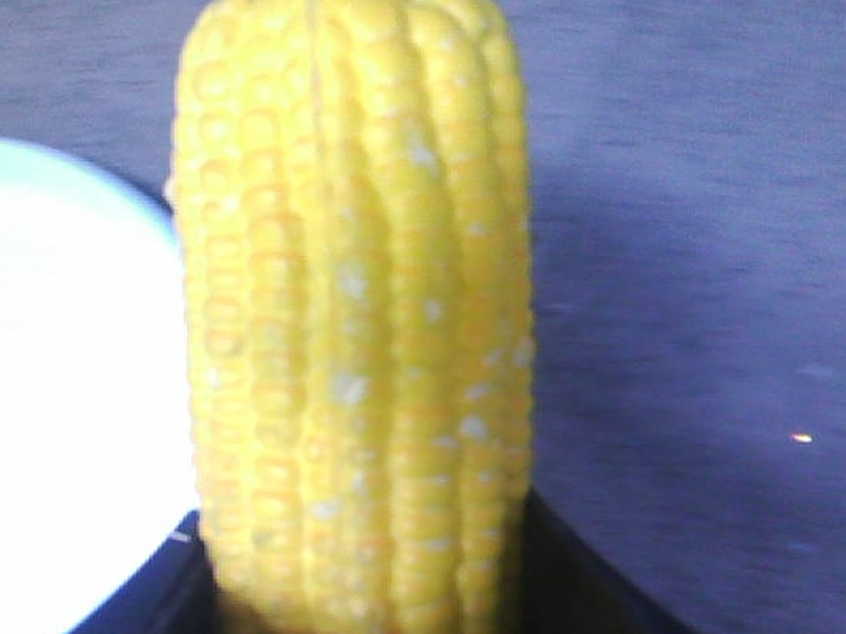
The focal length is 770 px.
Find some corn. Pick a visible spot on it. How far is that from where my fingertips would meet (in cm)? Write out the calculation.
Where the fingertips would meet: at (372, 562), depth ≈ 11.7 cm
Corn: at (355, 353), depth ≈ 8.4 cm
Forward = object depth - fingertip depth = 8.4 - 11.7 = -3.3 cm
Right of the fingertips ≈ -0.3 cm
Down from the fingertips ≈ -3.2 cm
Straight-line distance = √(forward² + right² + down²) = √((-3.3)² + (-0.3)² + (-3.2)²) = 4.6 cm
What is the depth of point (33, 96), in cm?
25.7
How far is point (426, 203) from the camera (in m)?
0.09
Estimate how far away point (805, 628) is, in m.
0.22
